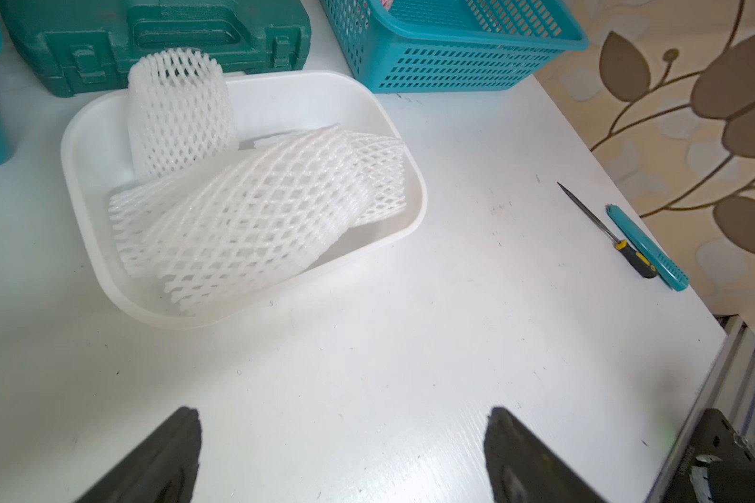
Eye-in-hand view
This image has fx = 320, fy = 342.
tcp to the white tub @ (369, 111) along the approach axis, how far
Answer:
0.255 m
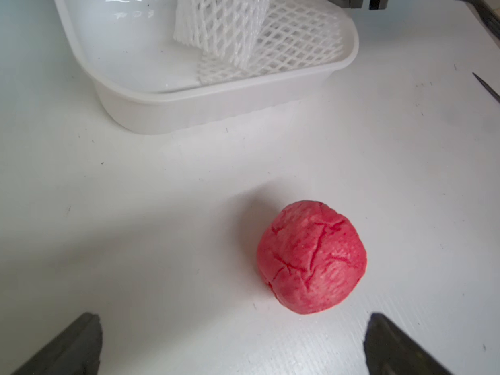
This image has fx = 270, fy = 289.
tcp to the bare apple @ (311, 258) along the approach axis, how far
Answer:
0.063 m
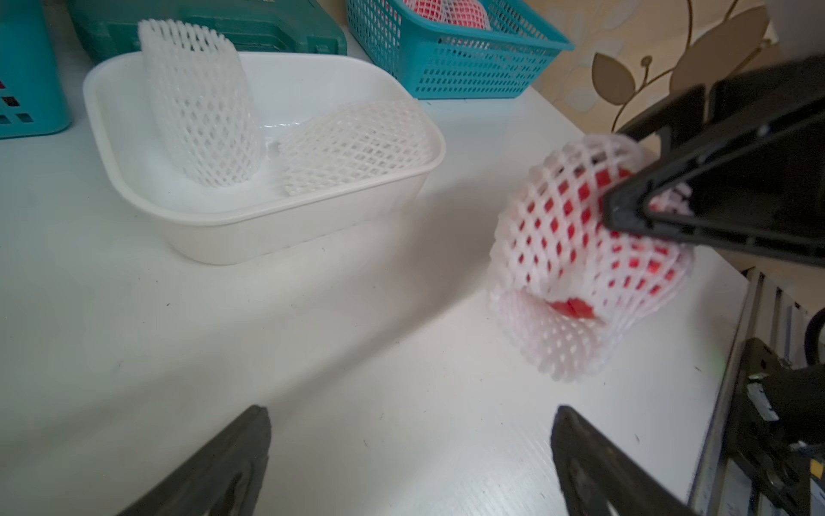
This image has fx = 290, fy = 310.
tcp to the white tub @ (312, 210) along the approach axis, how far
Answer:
0.135 m
